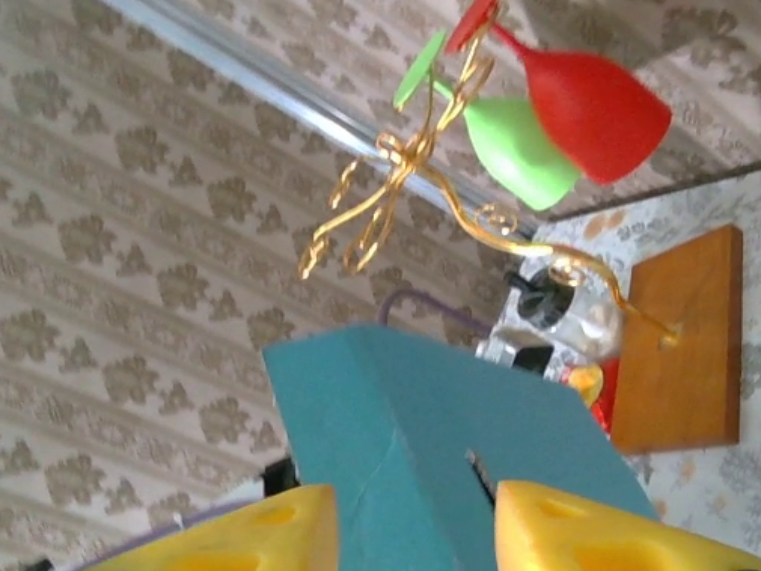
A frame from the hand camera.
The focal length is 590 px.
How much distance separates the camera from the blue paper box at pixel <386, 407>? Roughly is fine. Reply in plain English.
Maybe 17cm.
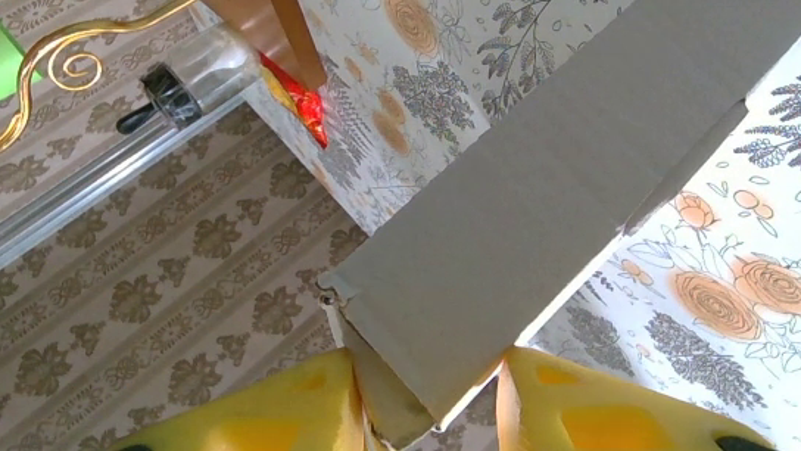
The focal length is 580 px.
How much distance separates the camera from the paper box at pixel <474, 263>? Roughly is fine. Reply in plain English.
Maybe 9cm.
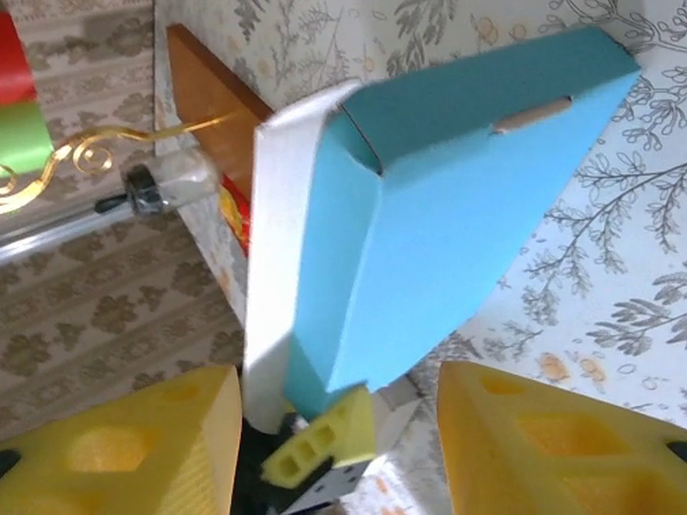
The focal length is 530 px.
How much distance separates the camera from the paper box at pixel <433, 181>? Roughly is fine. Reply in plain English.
Maybe 17cm.
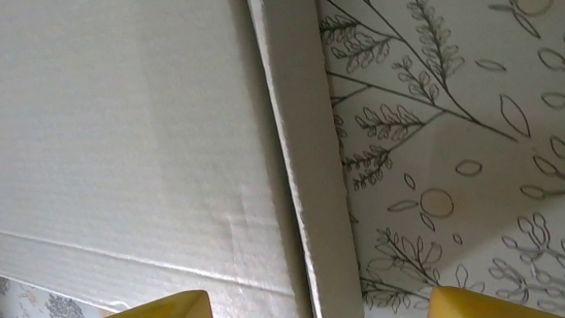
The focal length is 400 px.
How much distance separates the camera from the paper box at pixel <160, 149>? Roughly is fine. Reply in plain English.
Maybe 11cm.
